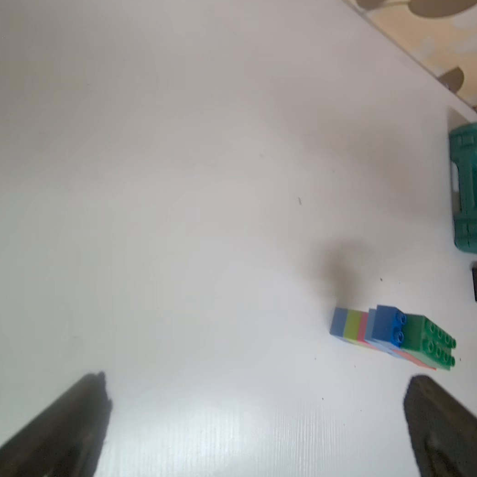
How far is it, along the gripper's heading, from the fingertips to the striped stem at pixel (x=349, y=331)?
195 mm
Looking at the image, is the striped stem at pixel (x=349, y=331) situated on the gripper's left or right?
right
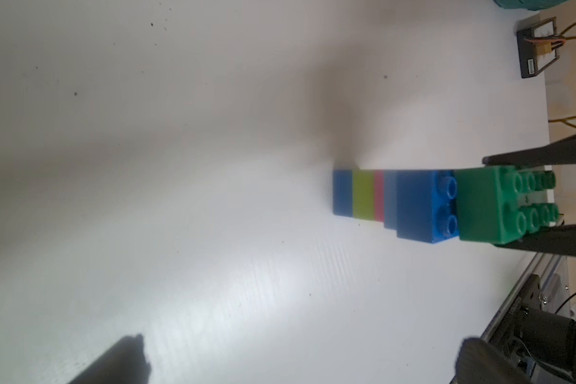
How far is it, along the gripper's heading, from the fingertips to the blue brick at pixel (x=423, y=203)?
77 mm
Looking at the image, is the dark green brick at pixel (x=484, y=203) situated on the gripper's left or right?
right
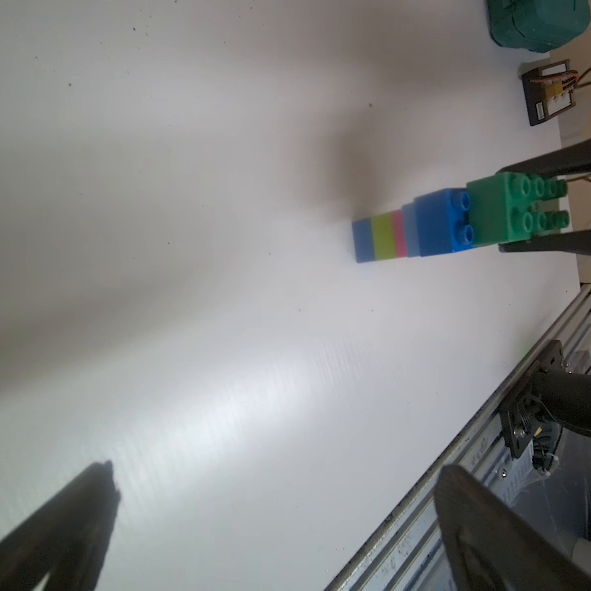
How far is it, along the gripper's heading, from the fingertips to the stem at pixel (x=377, y=239)?
173 mm
Looking at the image, is the stem at pixel (x=377, y=239) situated on the gripper's left or right?
right
